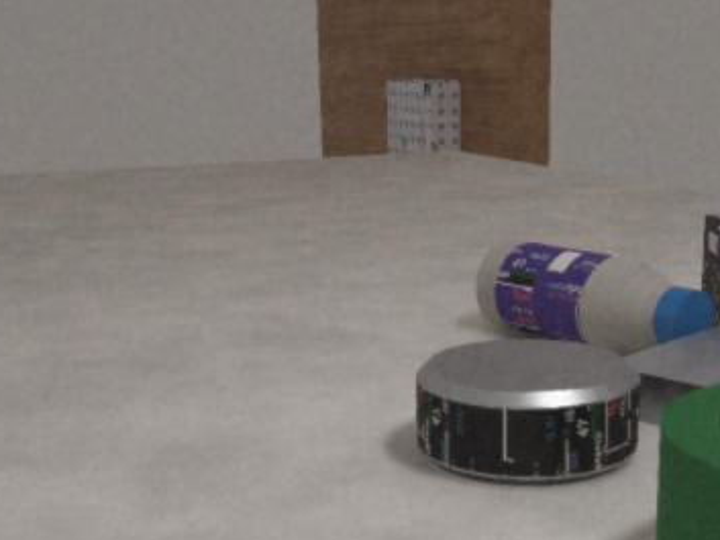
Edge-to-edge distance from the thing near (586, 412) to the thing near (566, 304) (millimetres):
84
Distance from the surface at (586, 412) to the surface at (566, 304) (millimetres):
180
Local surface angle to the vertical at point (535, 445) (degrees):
0
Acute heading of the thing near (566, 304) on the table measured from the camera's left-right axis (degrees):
53
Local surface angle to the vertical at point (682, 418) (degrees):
90
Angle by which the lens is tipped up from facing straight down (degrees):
79
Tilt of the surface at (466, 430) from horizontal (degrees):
90
